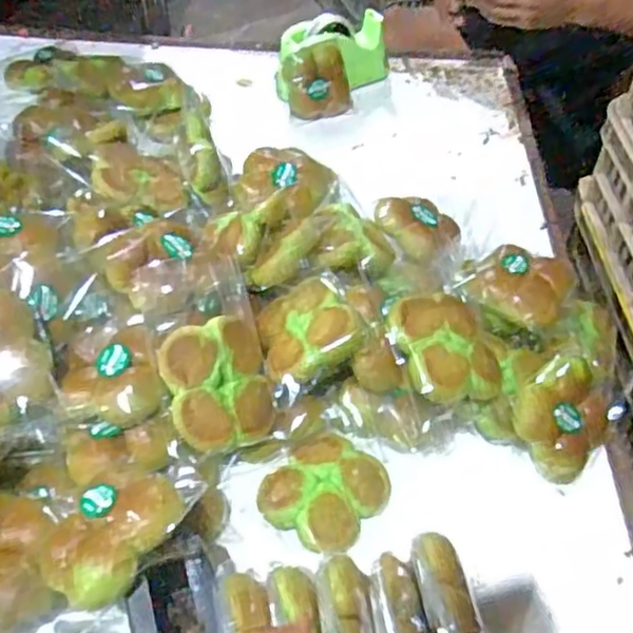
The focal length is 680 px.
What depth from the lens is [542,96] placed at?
4.274 ft

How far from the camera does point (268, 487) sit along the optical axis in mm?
682

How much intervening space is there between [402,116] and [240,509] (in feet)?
2.46

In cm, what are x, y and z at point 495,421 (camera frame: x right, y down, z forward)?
(18.6, 10.9, 70.5)

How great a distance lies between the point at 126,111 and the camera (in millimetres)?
1029

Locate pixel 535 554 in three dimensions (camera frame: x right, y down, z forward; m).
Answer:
(0.220, 0.239, 0.682)

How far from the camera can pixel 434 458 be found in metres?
0.75

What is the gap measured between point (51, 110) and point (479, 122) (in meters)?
0.69

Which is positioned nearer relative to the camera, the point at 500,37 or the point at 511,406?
the point at 511,406

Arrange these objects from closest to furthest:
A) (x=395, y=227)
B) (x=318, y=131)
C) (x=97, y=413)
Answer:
(x=97, y=413) < (x=395, y=227) < (x=318, y=131)

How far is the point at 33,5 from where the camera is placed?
1565mm

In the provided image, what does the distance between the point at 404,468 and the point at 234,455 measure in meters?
0.19

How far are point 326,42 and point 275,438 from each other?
700 millimetres

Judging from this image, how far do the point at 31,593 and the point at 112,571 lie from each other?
106mm

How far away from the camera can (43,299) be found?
0.69 m

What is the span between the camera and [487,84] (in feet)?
4.02

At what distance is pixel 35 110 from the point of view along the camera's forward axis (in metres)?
1.03

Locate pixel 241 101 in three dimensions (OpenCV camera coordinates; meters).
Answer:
(-0.131, -0.374, 1.181)

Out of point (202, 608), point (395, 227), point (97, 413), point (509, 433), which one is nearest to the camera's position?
point (202, 608)

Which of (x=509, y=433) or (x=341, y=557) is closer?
(x=341, y=557)

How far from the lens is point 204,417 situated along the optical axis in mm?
649

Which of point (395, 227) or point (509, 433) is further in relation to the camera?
point (395, 227)

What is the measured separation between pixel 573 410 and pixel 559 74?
2.642 feet
